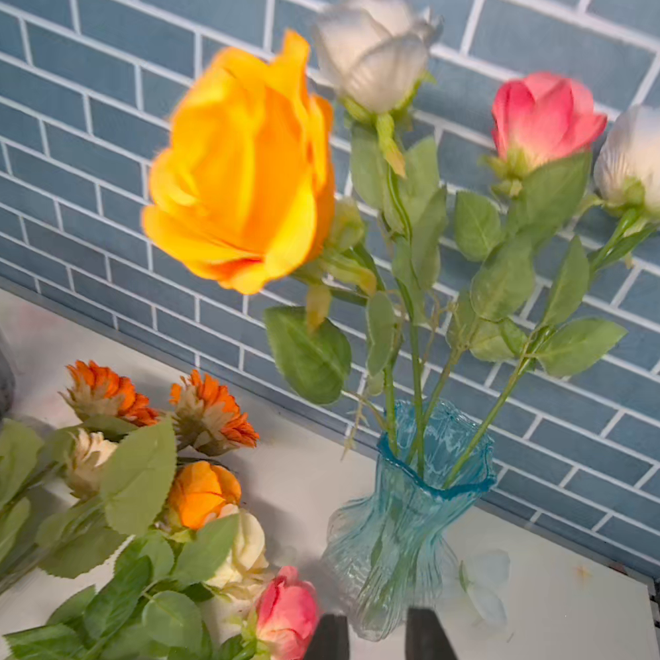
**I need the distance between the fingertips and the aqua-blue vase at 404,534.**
0.226 m

